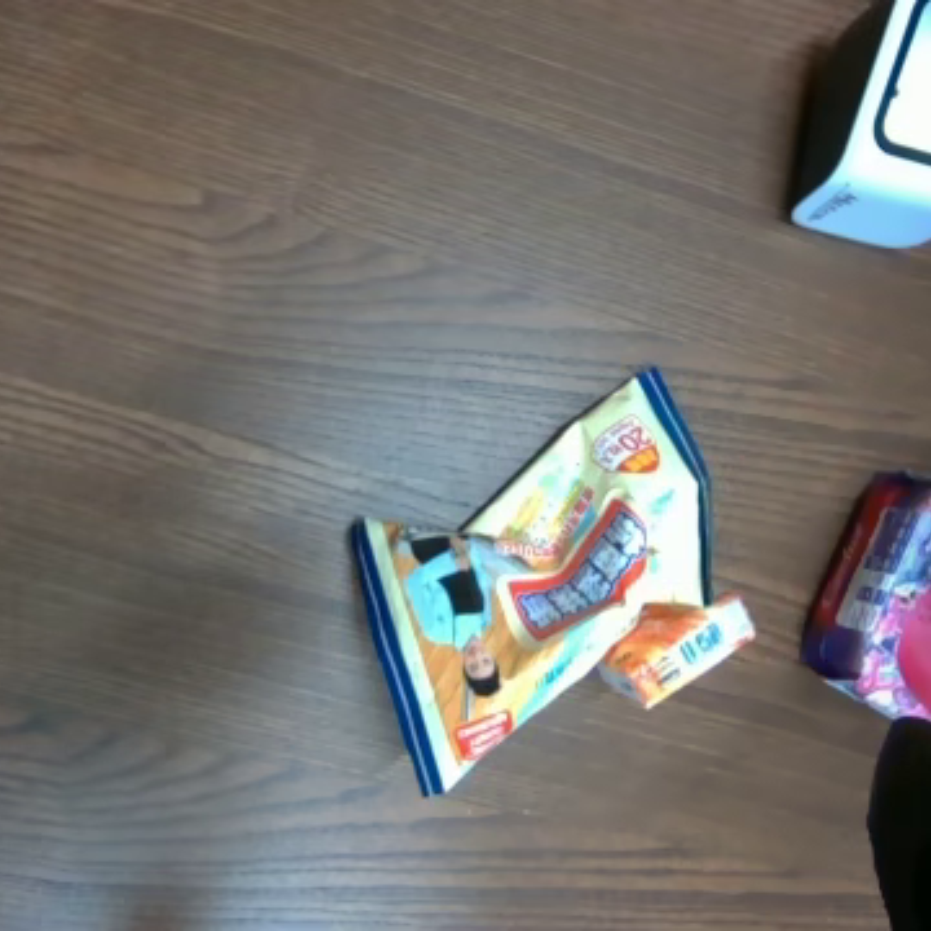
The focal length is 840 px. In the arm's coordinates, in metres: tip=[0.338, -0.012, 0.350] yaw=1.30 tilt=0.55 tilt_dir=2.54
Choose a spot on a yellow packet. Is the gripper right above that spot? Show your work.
Yellow packet: pixel (508, 598)
Where the gripper would land: (283, 567)
Error right in the picture ≈ 0.109 m
Error up in the picture ≈ -0.012 m
Picture right, in the arm's axes = (cos(yaw), sin(yaw)) = (cos(1.30), sin(1.30)) = (0.267, 0.964)
Picture up, in the arm's axes = (-sin(yaw), cos(yaw)) = (-0.964, 0.267)
Move = error right × picture right + error up × picture up = 0.109 × (0.267, 0.964) + (-0.012) × (-0.964, 0.267) = (0.041, 0.102) m
Target = tip + move = (0.338, -0.012) + (0.041, 0.102) = (0.379, 0.090) m
Distance to move = √(0.041² + 0.102²) = 0.110 m
Lined up (within 0.02 m)? 0.110 ≥ 0.02, so no
